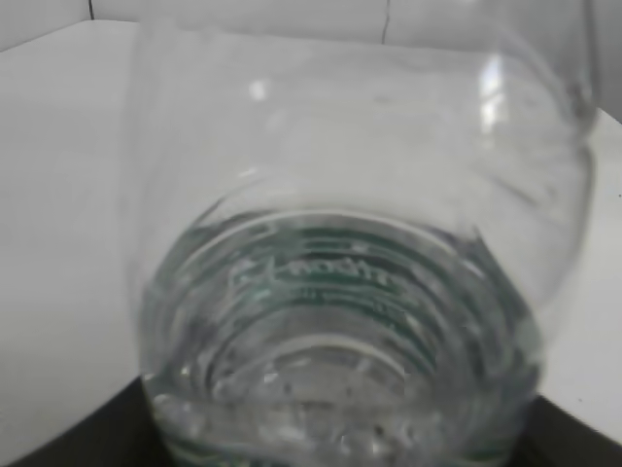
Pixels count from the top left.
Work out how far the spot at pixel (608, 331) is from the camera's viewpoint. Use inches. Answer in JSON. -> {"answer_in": 7.8}
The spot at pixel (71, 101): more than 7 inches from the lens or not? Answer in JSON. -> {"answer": true}
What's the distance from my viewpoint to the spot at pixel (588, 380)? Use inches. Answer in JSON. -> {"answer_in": 6.9}
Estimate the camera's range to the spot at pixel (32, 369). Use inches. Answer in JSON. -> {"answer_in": 6.6}
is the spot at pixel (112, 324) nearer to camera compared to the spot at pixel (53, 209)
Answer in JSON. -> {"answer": true}
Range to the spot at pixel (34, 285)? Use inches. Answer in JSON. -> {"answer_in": 8.0}
